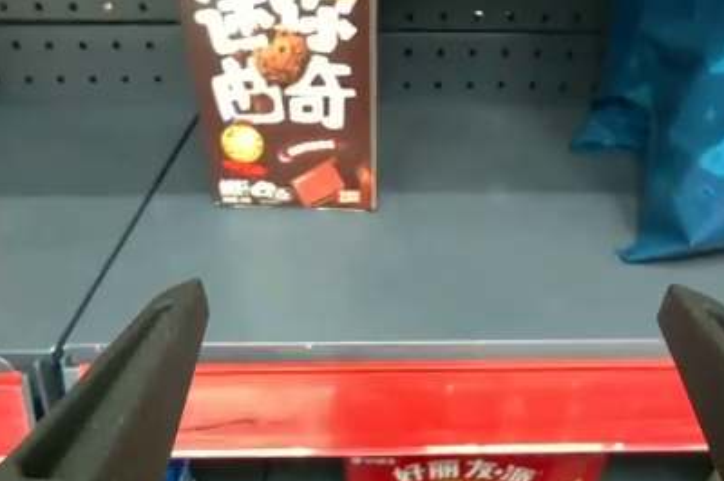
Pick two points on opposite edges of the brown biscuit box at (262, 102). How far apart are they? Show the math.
True span ≈ 8.6 cm
Opposite edges: (198, 102), (375, 102)
Apparent span = 375 - 198 = 177 px
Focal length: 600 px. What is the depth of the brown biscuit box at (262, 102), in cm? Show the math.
Depth = focal length · true span / apparent span = 600 · 8.6 / 177 = 29.2 cm
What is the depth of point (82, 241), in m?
0.307
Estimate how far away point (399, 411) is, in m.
0.250
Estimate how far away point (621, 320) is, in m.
0.267
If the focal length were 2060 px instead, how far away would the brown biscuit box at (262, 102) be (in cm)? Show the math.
Depth = focal length · true span / apparent span = 2060 · 8.6 / 177 = 100.1 cm
